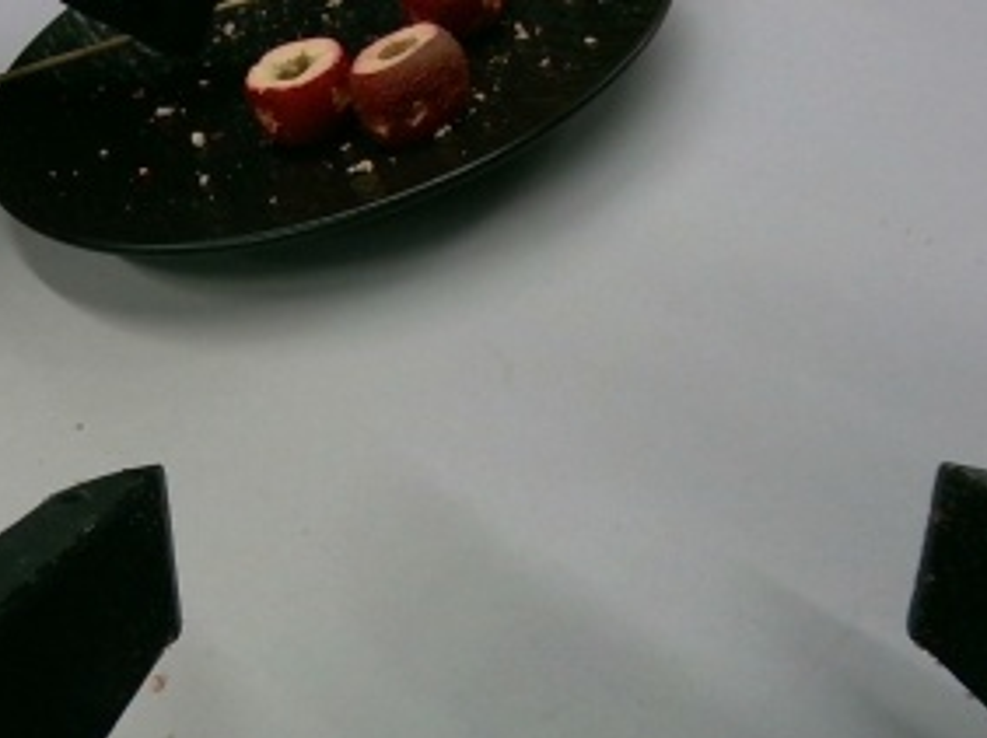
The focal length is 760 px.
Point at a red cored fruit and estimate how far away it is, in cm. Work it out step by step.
Pixel: (407, 78)
Endpoints: (359, 110), (462, 59)
Size in pixels = sqrt((462 - 359)^2 + (110 - 59)^2) = 115 px
Real size ≈ 2.8 cm
Depth = focal length * real size / size in pixels = 760 * 2.8 / 115 = 18.5 cm
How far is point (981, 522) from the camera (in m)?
0.08
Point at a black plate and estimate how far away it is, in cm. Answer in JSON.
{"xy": [131, 162], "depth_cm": 21.3}
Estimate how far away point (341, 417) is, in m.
0.16
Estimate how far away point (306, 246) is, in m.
0.20
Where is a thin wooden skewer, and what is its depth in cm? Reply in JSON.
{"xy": [113, 43], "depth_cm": 25.7}
